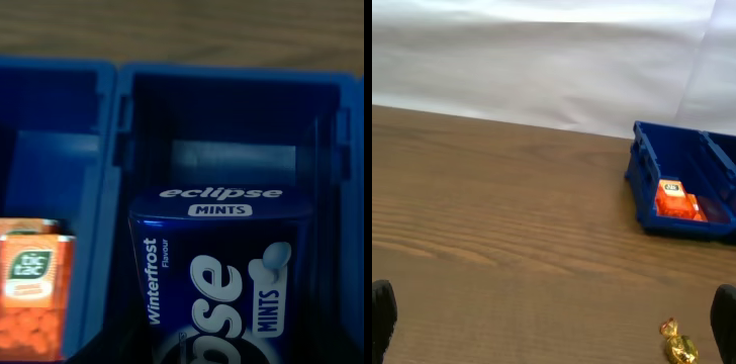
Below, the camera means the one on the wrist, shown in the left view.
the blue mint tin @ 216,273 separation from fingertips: 3.8 cm
